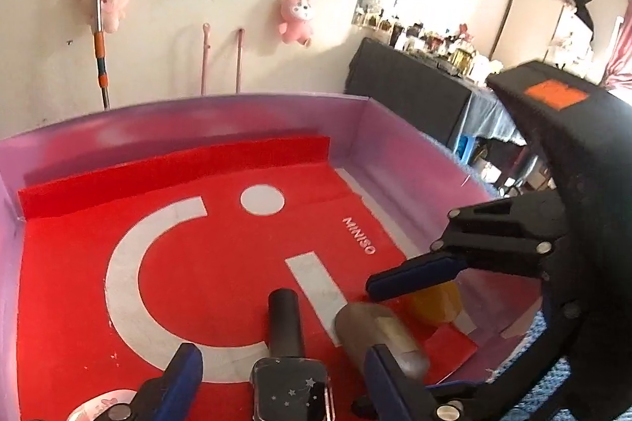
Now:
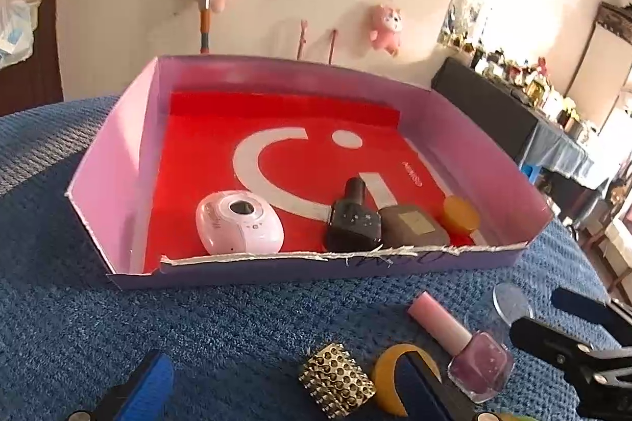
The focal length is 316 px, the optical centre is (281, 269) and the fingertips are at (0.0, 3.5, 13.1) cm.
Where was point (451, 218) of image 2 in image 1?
[425, 316]
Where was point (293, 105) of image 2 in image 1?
[186, 164]
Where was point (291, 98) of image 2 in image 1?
[183, 154]
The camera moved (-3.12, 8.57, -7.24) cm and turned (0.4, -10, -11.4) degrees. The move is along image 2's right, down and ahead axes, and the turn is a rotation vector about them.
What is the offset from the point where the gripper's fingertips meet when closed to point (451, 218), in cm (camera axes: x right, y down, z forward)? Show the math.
In image 1: (425, 316)
Lens distortion: too large to triangulate
Estimated depth ≈ 22.5 cm
Right of the camera ≈ 13.7 cm
Down from the camera ≈ -4.1 cm
Offset = (right, down, depth) - fingertips = (13.7, -4.1, 22.5) - (0.0, 3.5, 13.1) = (13.7, -7.6, 9.4) cm
If I closed now, would that point be between the fingertips? no
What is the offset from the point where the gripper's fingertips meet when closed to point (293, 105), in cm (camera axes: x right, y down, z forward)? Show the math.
In image 1: (186, 164)
Lens distortion: too large to triangulate
Estimated depth ≈ 29.6 cm
Right of the camera ≈ 1.2 cm
Down from the camera ≈ -17.0 cm
Offset = (right, down, depth) - fingertips = (1.2, -17.0, 29.6) - (0.0, 3.5, 13.1) = (1.2, -20.5, 16.5) cm
If I closed now, would that point be between the fingertips? no
